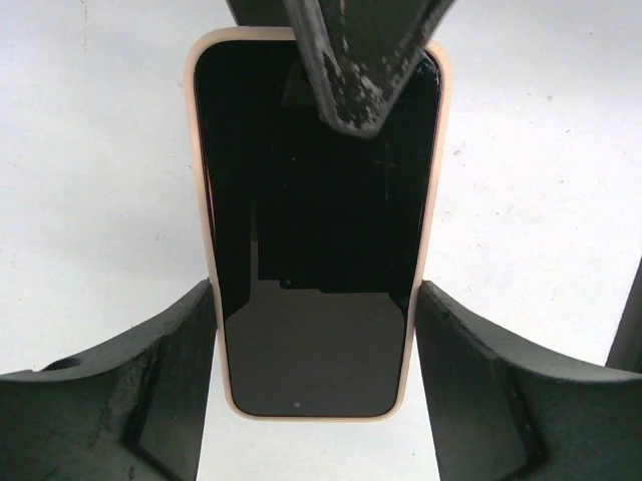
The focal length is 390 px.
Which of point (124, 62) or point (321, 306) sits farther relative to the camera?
point (124, 62)

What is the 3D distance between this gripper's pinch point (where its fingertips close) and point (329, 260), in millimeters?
21

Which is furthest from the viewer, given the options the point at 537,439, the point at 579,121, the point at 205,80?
the point at 579,121

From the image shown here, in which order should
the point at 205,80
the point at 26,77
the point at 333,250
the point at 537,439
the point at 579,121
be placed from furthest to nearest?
the point at 26,77
the point at 579,121
the point at 333,250
the point at 205,80
the point at 537,439

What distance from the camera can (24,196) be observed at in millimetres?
282

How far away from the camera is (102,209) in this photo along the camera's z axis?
0.918ft

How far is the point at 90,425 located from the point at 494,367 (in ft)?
0.243

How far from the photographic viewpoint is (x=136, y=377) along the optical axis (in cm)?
7.9

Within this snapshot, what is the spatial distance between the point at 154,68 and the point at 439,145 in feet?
0.731

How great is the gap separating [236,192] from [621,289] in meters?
0.274

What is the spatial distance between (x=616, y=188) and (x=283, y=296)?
240 mm

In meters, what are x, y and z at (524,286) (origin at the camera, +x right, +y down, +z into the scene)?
(0.137, 0.029, 0.268)

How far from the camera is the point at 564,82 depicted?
241 mm

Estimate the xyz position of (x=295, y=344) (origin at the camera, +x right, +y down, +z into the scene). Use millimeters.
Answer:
(-11, 38, 147)

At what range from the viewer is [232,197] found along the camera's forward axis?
0.400ft

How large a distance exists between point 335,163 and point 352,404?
0.100 meters

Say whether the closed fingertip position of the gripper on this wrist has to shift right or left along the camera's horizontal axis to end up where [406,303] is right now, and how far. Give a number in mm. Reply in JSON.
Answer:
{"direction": "right", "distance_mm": 31}

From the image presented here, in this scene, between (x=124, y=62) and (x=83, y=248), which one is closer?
(x=124, y=62)

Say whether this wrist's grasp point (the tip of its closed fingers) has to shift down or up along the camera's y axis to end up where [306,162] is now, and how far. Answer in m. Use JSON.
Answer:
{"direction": "up", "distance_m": 0.042}

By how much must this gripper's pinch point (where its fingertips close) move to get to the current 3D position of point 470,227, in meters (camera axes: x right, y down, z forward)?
(0.100, -0.028, 0.113)

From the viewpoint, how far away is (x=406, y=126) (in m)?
0.114

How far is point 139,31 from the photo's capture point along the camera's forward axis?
0.255m

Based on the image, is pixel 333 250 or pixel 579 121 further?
pixel 579 121

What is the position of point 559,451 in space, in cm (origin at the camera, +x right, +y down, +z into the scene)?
(3.7, 3.3, 6.1)

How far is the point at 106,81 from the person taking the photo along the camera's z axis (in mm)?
263

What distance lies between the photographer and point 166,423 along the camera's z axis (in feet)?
0.306

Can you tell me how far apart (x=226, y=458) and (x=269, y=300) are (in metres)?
0.236
